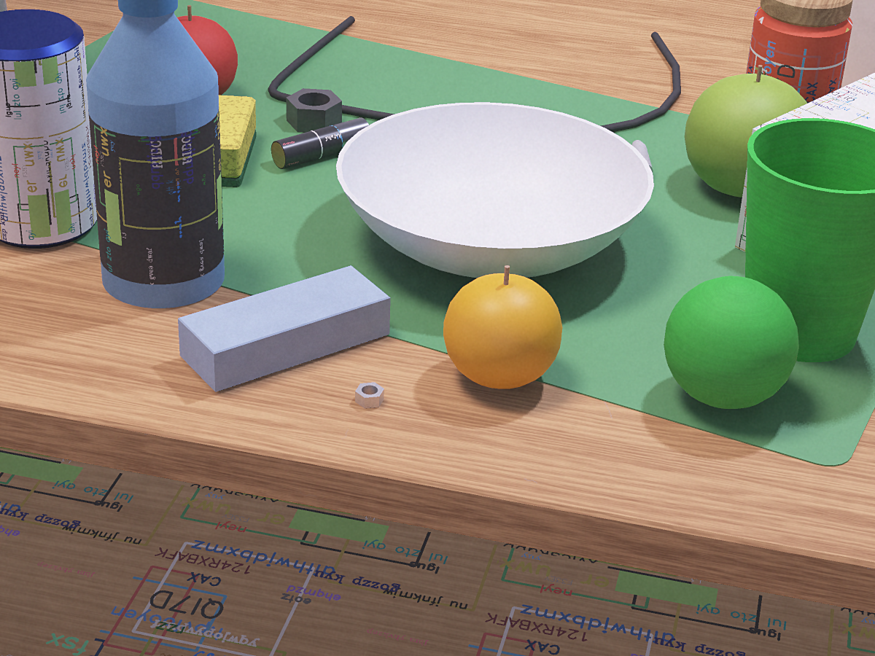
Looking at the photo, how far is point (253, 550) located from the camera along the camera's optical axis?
66.69 inches

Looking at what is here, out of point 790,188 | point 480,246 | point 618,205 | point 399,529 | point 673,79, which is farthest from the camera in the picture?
point 399,529

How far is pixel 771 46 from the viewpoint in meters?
1.072

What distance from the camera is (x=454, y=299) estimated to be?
0.851 m

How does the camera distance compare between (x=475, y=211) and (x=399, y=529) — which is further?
(x=399, y=529)

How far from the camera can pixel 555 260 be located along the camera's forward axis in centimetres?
90.9

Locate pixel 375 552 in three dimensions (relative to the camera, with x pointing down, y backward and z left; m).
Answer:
(0.227, -1.698, 0.062)

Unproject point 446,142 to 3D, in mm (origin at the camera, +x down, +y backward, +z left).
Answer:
(-114, -1037, -6)

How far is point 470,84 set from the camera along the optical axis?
3.869ft

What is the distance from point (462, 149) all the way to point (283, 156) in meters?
0.112

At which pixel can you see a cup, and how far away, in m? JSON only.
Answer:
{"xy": [814, 227], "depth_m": 0.841}

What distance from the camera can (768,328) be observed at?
2.676ft

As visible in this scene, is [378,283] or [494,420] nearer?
[494,420]

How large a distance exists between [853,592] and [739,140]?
33.2 cm

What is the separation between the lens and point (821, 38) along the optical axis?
1.059 metres

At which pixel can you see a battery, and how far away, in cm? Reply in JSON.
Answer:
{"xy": [315, 143], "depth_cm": 105.9}

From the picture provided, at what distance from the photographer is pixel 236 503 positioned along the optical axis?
1.757 metres

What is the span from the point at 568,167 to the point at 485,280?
202mm

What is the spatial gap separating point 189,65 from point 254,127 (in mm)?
221
